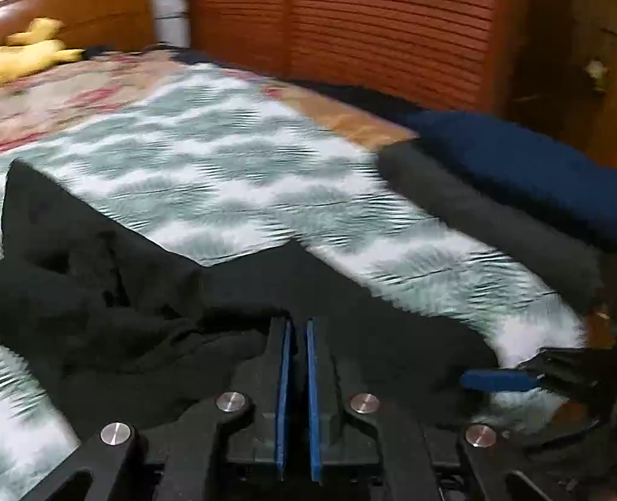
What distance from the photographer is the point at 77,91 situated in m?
1.047

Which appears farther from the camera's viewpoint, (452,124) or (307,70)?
(307,70)

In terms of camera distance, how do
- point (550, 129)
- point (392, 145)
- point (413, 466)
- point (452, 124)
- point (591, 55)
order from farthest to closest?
point (550, 129) > point (591, 55) > point (392, 145) > point (452, 124) > point (413, 466)

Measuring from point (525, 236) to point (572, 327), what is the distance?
0.125 metres

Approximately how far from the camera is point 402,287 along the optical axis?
1.358 ft

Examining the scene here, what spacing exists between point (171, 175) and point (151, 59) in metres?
1.028

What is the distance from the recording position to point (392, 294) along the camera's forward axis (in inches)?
15.96

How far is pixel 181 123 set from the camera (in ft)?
2.472

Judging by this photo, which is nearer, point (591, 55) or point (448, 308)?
point (448, 308)

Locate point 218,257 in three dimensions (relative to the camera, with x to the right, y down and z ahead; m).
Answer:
(-0.109, 0.009, 0.447)

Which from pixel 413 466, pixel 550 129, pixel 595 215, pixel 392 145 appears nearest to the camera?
pixel 413 466

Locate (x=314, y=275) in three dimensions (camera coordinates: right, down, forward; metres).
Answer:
(0.007, 0.027, 0.420)

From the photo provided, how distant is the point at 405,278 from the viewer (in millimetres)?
425

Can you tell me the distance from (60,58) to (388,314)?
1.587 metres

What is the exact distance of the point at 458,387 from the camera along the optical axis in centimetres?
28.6

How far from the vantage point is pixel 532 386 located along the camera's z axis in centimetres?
23.9

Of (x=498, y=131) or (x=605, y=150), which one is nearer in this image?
(x=498, y=131)

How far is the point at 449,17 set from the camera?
65.0cm

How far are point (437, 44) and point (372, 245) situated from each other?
1.788 feet

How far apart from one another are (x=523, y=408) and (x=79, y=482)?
1.156ft

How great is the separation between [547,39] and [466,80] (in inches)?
12.85

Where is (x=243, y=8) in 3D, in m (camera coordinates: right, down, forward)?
(-0.230, -0.867, 1.128)

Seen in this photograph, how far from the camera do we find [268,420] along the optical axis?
0.079 metres
